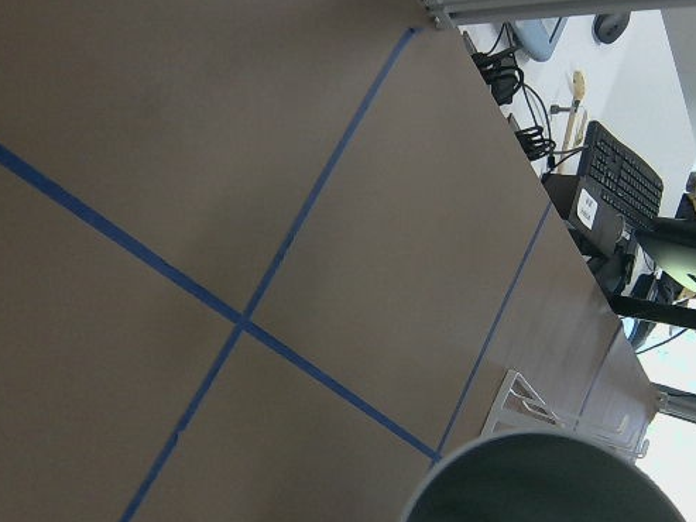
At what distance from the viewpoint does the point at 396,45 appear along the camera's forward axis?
2.126 feet

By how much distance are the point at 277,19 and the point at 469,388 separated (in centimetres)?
54.2

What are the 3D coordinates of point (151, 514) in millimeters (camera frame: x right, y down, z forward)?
(-157, 203, 532)

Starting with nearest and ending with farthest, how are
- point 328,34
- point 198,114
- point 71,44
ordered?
point 71,44 < point 198,114 < point 328,34

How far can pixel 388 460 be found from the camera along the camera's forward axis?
763 millimetres

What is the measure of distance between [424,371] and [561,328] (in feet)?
1.20

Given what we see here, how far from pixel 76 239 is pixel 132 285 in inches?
2.20

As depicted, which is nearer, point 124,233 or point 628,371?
point 124,233

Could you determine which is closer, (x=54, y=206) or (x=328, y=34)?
(x=54, y=206)

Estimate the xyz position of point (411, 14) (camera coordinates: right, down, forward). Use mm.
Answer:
(64, -249, 655)

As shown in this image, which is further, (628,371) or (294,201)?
(628,371)

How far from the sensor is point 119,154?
45.7cm

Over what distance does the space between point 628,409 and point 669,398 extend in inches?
6.46

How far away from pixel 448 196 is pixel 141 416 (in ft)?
1.38

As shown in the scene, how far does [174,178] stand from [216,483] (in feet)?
0.88

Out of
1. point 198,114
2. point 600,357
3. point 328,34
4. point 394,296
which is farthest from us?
point 600,357

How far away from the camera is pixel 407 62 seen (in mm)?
665

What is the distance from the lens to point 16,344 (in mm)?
429

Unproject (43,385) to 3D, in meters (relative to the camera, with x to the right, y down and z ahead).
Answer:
(-0.207, 0.085, 0.447)

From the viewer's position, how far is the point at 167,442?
532mm

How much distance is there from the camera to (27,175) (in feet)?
1.36

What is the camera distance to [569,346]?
3.569 ft

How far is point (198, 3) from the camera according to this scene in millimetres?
481
